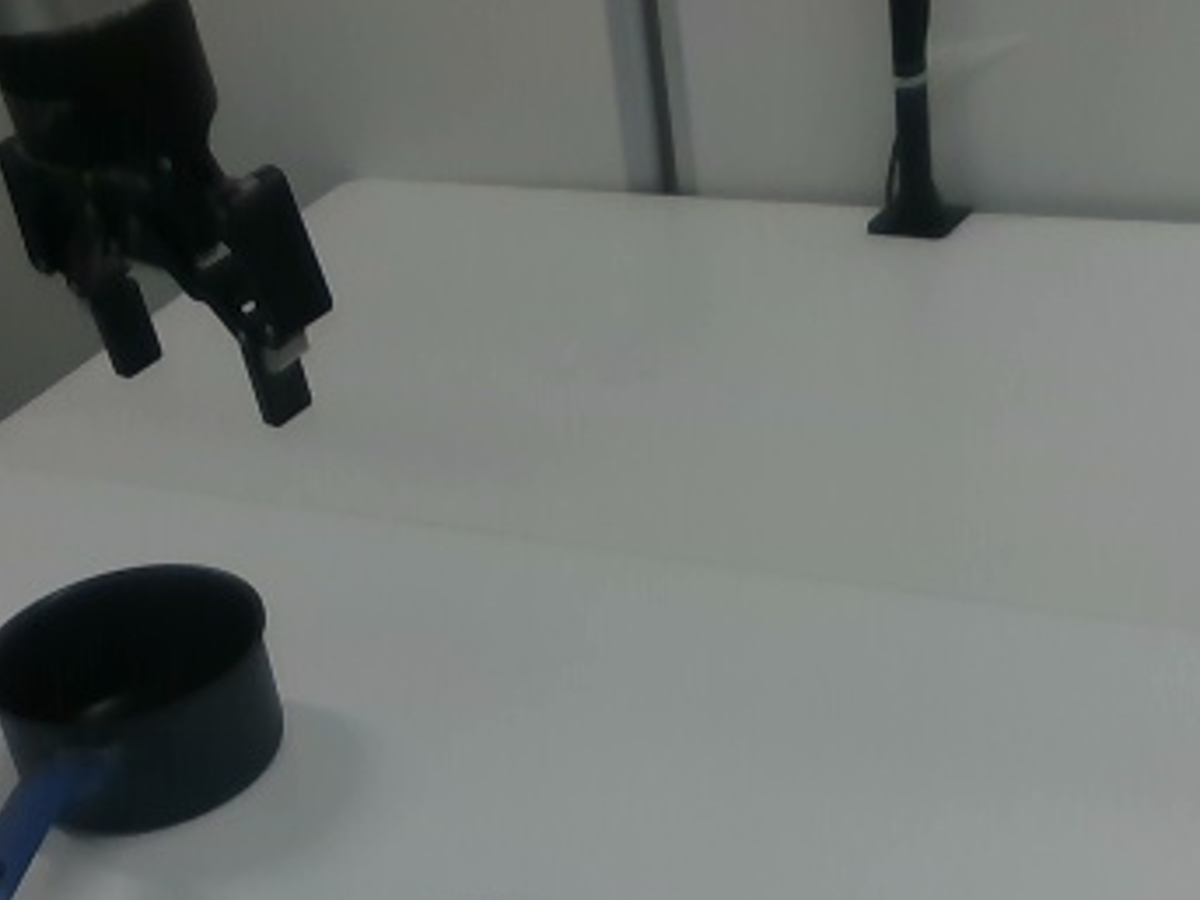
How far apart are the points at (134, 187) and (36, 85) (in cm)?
5.7
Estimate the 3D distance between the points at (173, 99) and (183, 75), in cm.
1.0
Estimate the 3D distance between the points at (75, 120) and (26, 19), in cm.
4.1
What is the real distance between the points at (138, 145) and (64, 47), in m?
0.04
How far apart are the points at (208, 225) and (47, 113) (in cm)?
7.4
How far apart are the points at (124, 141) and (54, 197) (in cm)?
10.2
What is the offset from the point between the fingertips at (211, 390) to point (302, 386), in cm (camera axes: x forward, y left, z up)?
-3.8, -4.3, -0.3
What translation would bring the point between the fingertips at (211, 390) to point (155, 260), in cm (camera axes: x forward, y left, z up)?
-5.1, 1.2, 4.3
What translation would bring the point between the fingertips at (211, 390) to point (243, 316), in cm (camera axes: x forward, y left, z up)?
-6.7, -2.4, 1.9
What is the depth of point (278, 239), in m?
0.78
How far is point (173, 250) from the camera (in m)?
0.79
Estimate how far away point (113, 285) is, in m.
0.87
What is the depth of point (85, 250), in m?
0.83
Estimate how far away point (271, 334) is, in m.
0.79
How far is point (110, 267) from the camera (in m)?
0.87
